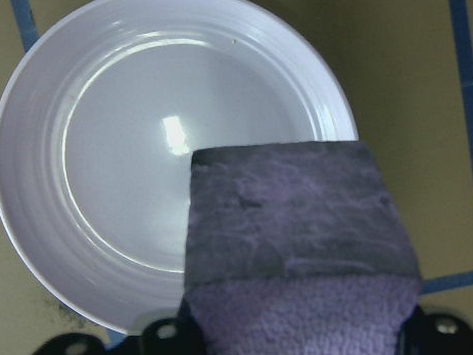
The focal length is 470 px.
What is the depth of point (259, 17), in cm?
24.4
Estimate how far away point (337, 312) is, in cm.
12.2
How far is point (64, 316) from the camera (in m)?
0.293
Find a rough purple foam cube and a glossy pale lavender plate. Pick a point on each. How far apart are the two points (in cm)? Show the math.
Rough purple foam cube: at (299, 250), depth ≈ 12.6 cm
Glossy pale lavender plate: at (35, 153), depth ≈ 26.2 cm
Difference across the image ≈ 13.4 cm
Depth difference = 26.2 - 12.6 = 13.6 cm
Distance = sqrt(difference across the image^2 + depth difference^2) = sqrt(13.4^2 + 13.6^2) = 19.1 cm
